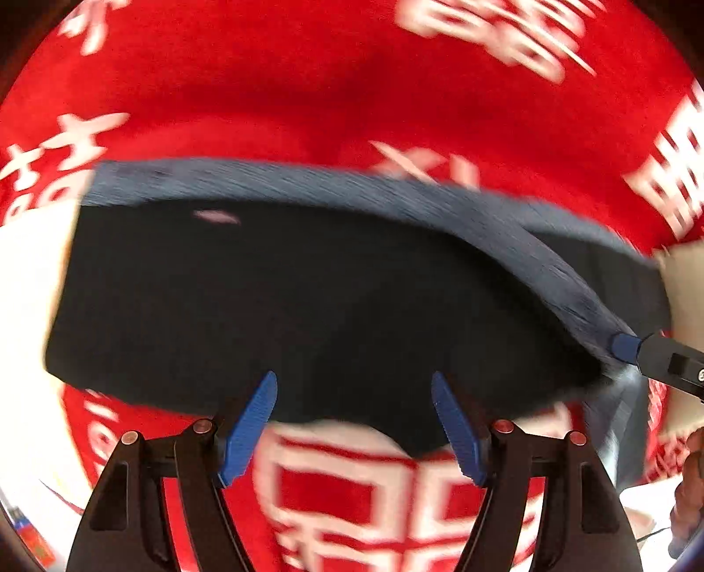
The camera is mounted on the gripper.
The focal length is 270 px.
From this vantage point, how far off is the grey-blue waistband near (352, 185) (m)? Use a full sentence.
The z-distance from the camera to the grey-blue waistband near (352, 185) is 0.178 m.
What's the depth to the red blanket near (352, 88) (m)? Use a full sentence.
The distance from the camera to the red blanket near (352, 88) comes out to 0.178 m.
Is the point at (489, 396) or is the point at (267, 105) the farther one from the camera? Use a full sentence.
Comparing the point at (267, 105) and the point at (489, 396), the more distant object is the point at (267, 105).
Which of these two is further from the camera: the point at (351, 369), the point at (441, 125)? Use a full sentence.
Checking the point at (351, 369) against the point at (441, 125), the farther from the camera turns out to be the point at (441, 125).
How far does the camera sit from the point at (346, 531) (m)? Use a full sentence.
The distance from the camera to the point at (346, 531) is 0.133 m.
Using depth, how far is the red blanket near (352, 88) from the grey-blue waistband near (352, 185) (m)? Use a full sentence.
In the real scene, the red blanket near (352, 88) and the grey-blue waistband near (352, 185) are separated by 0.098 m, point to point.
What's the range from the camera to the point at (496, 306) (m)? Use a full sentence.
Judging by eye, the point at (496, 306) is 0.173 m from the camera.
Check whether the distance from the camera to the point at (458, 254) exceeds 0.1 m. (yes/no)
Yes
